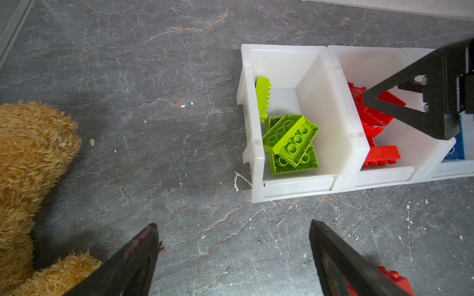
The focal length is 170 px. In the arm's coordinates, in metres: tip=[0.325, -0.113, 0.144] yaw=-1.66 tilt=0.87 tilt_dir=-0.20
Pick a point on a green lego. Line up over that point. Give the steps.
Green lego: pixel (262, 84)
Going straight down, the gripper lands at: (224, 225)
Gap right in the picture ≈ 0.050 m
Gap up in the picture ≈ 0.178 m
Picture right, in the arm's axes = (cos(yaw), sin(yaw)) = (cos(-1.66), sin(-1.66)) = (-0.089, -0.996)
Picture up, in the arm's axes = (-sin(yaw), cos(yaw)) = (0.996, -0.089)
Move = gap right × picture right + gap up × picture up = 0.050 × (-0.089, -0.996) + 0.178 × (0.996, -0.089) = (0.173, -0.066) m
Target = tip + move = (0.325, -0.113) + (0.173, -0.066) = (0.498, -0.179) m
Length of the move = √(0.173² + (-0.066)²) = 0.185 m
Lined up already (within 0.02 m)? 0.185 ≥ 0.02, so no
